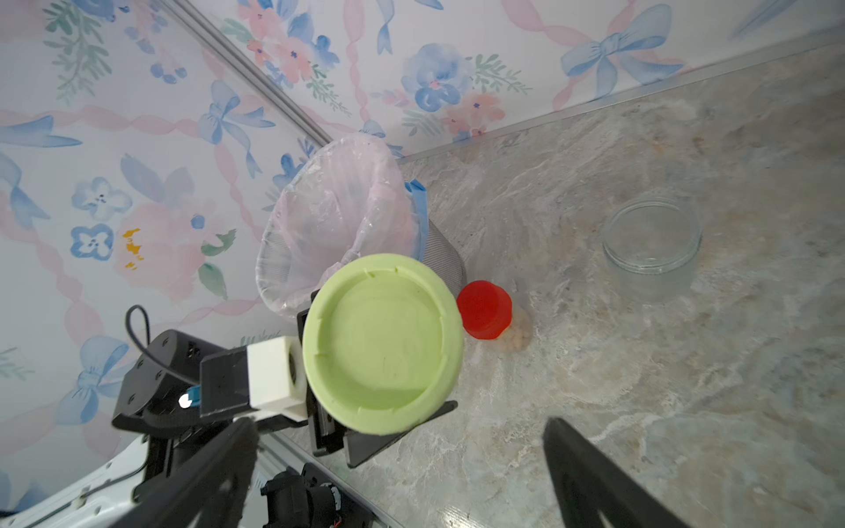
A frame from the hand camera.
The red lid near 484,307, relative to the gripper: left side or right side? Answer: right
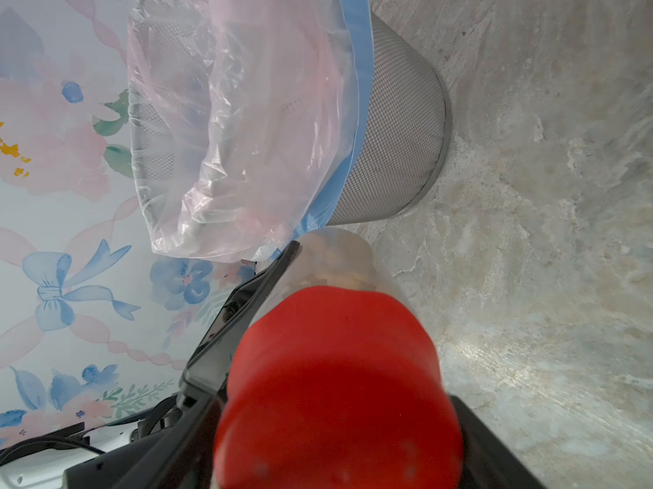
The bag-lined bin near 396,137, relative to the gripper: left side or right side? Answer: right
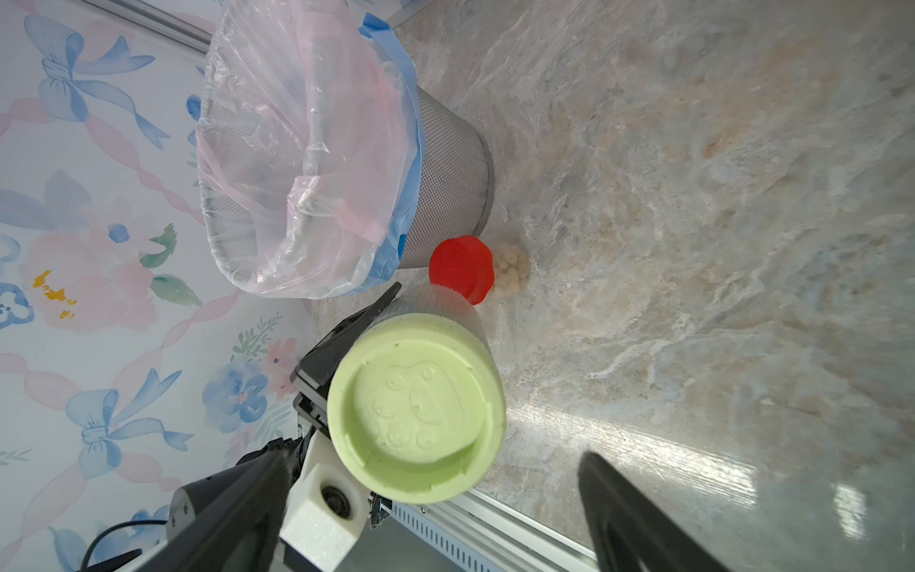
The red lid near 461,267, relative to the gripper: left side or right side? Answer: right
